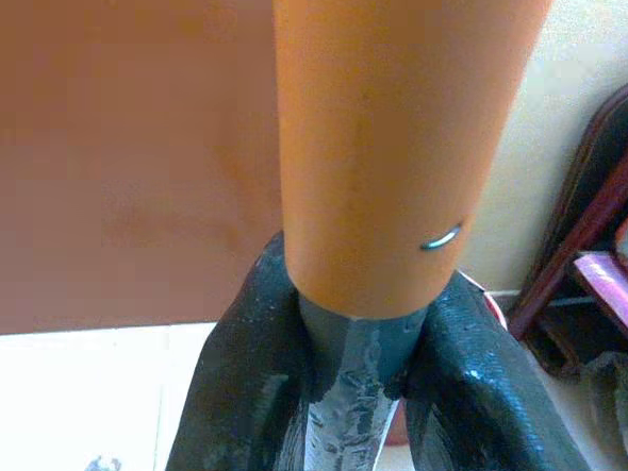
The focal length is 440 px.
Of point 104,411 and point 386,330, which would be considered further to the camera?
point 104,411

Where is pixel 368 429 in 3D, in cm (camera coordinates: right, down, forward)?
(1.1, 3.8, 8.7)

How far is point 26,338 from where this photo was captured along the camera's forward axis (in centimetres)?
89.6

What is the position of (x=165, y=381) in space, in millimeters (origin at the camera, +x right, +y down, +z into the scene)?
(-304, 299, 893)

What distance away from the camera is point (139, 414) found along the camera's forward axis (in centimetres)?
83.9

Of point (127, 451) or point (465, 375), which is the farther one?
point (127, 451)

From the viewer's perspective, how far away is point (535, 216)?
2.952ft

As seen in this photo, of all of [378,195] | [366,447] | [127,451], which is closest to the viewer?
[378,195]

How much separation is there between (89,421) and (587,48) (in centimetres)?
107.9

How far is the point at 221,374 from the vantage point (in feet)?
0.199

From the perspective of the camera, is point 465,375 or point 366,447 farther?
point 366,447

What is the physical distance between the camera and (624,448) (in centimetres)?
84.6

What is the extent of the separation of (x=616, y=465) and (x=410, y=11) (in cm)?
108.3

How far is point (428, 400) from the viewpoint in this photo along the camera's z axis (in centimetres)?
6.9

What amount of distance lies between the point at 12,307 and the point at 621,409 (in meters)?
1.167

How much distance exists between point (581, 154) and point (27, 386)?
113.9cm

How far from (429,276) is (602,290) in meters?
0.852

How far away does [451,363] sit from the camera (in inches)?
2.46

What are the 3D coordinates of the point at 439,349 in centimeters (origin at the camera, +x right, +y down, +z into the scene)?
(1.9, 1.7, 6.5)

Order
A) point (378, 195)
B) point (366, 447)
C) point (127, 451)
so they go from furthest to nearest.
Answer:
point (127, 451), point (366, 447), point (378, 195)

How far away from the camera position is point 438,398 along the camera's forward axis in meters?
0.066

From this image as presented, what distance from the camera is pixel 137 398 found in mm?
862

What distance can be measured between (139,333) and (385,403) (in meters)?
0.995
